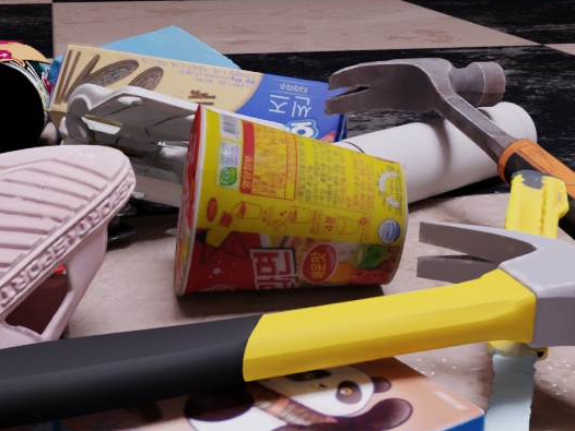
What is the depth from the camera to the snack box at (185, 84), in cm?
71.7
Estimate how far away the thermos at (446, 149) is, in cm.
68.5
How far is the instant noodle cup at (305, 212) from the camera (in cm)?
52.5
